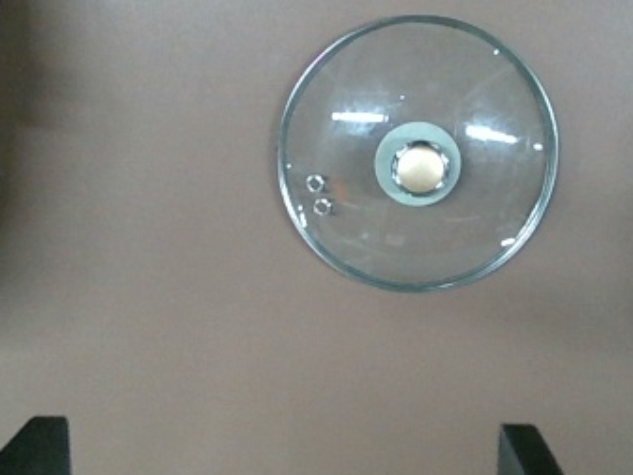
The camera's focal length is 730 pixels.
does point (410, 61) sit further than 78cm away from the lens
A. Yes
B. No
B
point (485, 459) further from lens than point (419, 147)
A. No
B. Yes
B
Who's closer to the camera, point (511, 451) or point (301, 271)?
A. point (301, 271)
B. point (511, 451)
B
Depth estimate for point (333, 4), please.
A. 147.4cm
B. 94.1cm
C. 60.1cm
C
Estimate depth: point (384, 14).
A. 16.4cm
B. 60.2cm
C. 31.4cm
B
how far is it point (333, 4) to point (419, 147)
A. 3.6cm
B. 5.7cm
C. 14.4cm
D. 9.1cm
C
